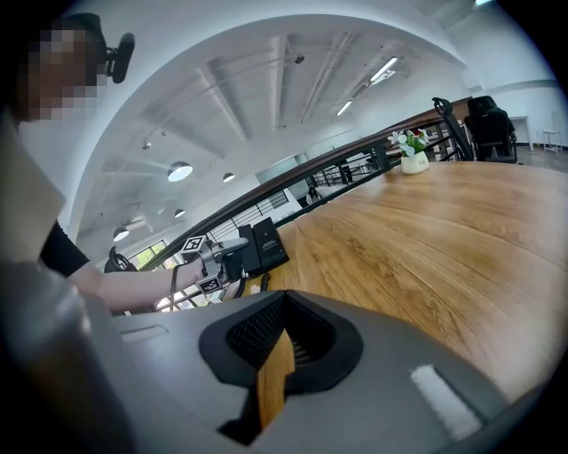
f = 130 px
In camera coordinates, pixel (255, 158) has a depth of 178 in.
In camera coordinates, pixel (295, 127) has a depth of 168 in.
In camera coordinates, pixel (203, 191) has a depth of 176 in.
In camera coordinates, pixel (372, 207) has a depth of 15 in.
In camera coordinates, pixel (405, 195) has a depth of 13 in.
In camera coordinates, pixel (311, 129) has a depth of 173 in.
